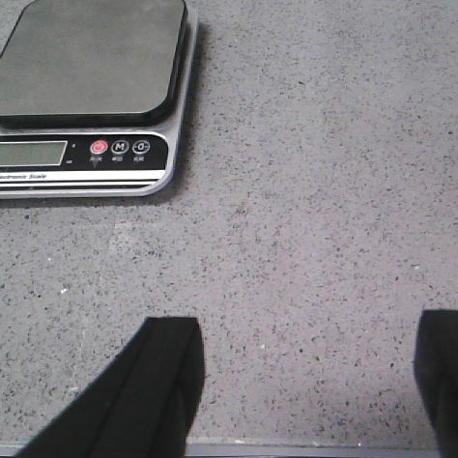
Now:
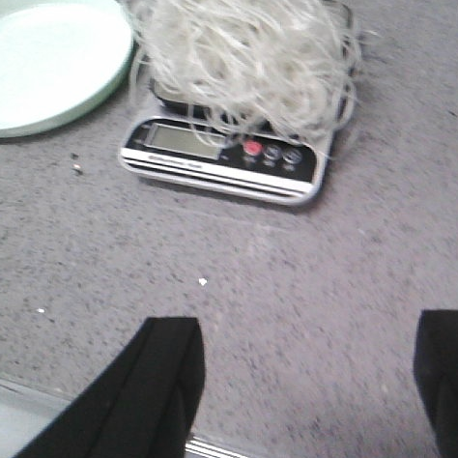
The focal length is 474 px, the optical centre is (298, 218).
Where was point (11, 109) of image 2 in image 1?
out of view
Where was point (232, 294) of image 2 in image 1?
[97, 296]
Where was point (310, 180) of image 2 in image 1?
[164, 166]
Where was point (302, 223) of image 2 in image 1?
[164, 211]
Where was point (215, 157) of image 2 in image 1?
[59, 163]
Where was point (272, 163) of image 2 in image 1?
[121, 158]
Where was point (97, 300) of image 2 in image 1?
out of view
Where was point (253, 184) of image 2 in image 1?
[103, 181]
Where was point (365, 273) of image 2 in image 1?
[233, 246]
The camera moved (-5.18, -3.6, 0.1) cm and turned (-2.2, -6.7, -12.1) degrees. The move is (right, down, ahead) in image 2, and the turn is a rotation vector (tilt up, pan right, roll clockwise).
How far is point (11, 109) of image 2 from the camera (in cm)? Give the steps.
In image 1: out of view, so can't triangulate
Depth ≈ 39.1 cm
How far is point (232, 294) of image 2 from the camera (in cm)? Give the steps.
In image 1: (97, 296)
Lens distortion: small
Corrected for the turn = (97, 296) rotated by (2.2, 6.7, 12.1) degrees = (151, 239)
Parallax in x = 151 - 232 = -81 px
Pixels from centre = 151 - 298 = -147 px
Depth = (focal length × move right - pixels from centre × move ahead) / parallax = (474 × (-5.18) - (-147) × 0.1) / (-81) = (-2455.32 - (-14.7)) / (-81) = -2440.62 / (-81) = 30.1 cm
